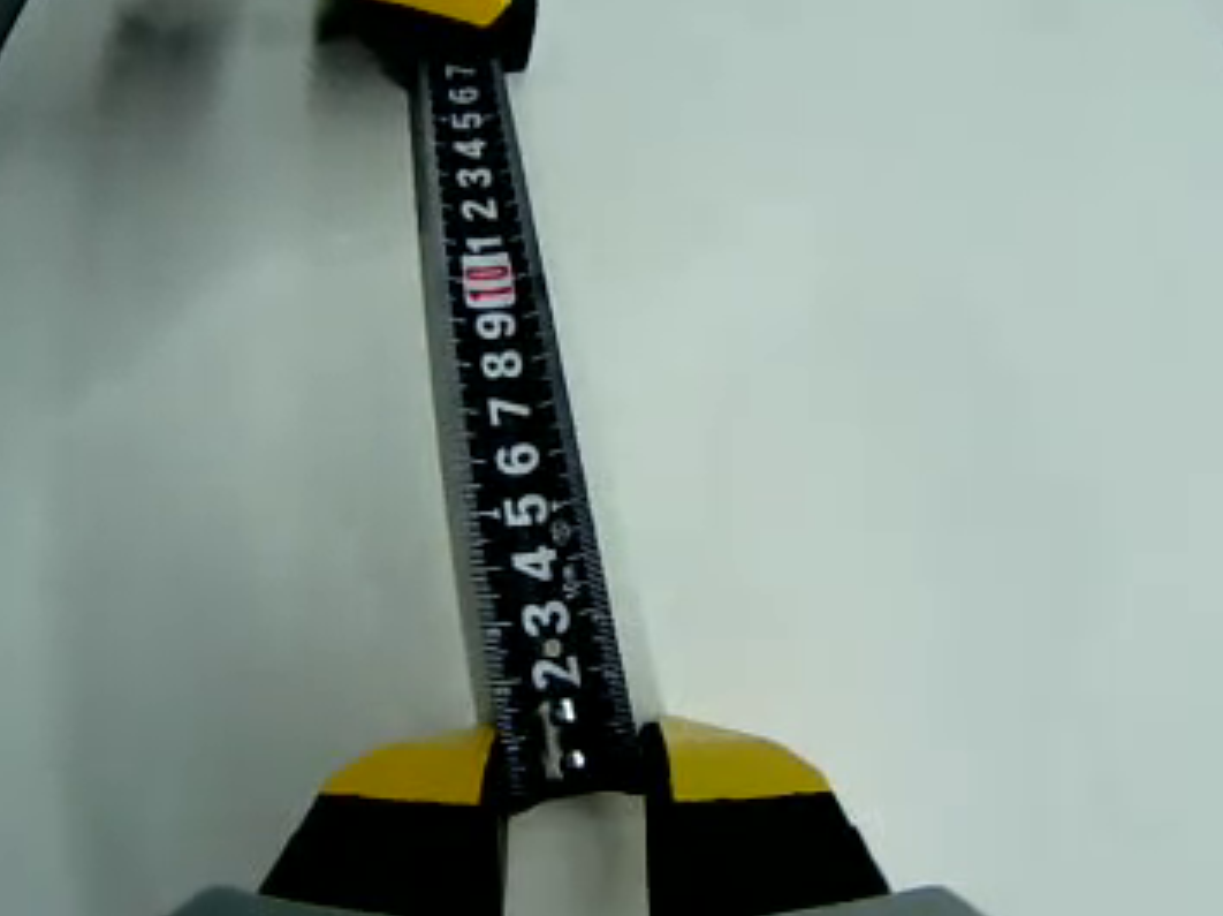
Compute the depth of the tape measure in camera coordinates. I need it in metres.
Its depth is about 0.127 metres.

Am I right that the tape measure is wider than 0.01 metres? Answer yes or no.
Yes

